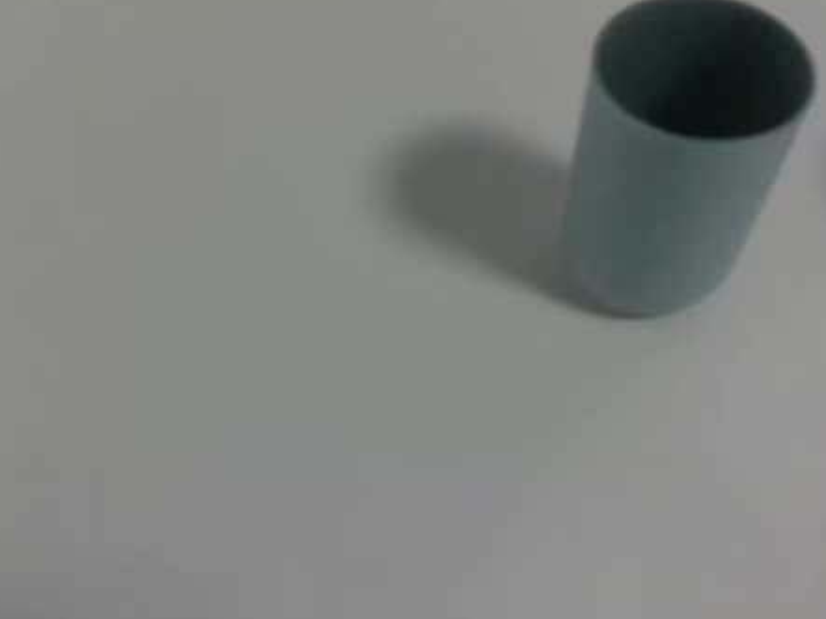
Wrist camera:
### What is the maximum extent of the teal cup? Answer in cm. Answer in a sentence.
My estimate is 11.2 cm.

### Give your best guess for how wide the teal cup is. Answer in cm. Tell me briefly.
About 6.4 cm across.

